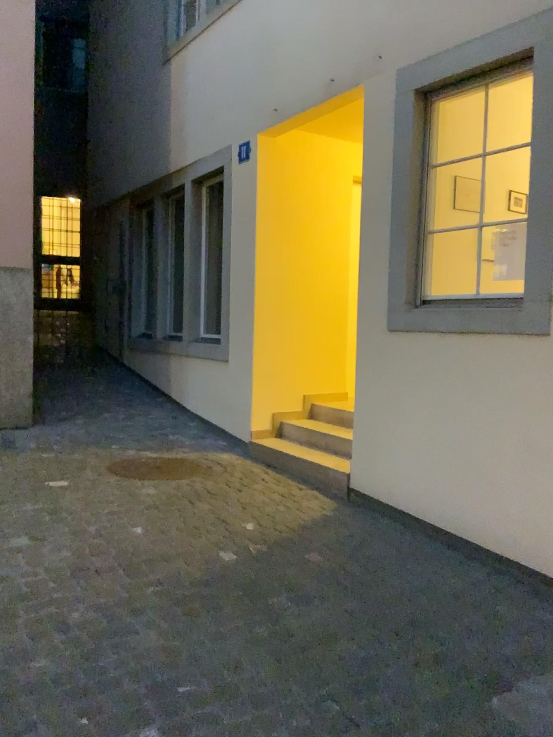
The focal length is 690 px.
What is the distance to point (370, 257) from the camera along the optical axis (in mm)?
4165

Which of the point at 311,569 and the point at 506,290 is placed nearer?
the point at 311,569

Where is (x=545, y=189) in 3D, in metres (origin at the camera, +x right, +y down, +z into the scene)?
(1.28, -0.85, 3.25)

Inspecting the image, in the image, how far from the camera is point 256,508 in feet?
13.8

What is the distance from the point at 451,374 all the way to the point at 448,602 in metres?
1.22

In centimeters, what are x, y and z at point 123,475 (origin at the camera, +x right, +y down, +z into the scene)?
(-102, 71, 464)

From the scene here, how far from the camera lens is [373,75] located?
423cm

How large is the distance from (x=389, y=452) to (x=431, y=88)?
2.13 m

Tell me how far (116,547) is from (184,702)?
1.28m

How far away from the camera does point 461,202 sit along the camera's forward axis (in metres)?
4.53

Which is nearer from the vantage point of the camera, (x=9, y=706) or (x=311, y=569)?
(x=9, y=706)

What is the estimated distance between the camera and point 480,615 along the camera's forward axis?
3.01m

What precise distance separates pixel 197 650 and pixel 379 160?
292 cm

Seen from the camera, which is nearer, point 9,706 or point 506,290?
point 9,706

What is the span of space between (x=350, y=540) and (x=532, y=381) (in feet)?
4.18

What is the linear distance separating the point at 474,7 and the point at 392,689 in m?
3.27

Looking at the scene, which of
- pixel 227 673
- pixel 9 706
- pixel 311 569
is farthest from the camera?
pixel 311 569

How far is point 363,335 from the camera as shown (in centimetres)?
430

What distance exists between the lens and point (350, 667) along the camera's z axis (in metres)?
2.54

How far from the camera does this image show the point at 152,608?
284cm

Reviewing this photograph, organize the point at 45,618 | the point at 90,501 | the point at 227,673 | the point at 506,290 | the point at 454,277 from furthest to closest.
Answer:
the point at 454,277
the point at 90,501
the point at 506,290
the point at 45,618
the point at 227,673

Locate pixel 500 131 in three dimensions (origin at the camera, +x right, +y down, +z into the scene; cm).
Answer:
(156, -165, 475)

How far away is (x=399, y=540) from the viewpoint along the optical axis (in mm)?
3786
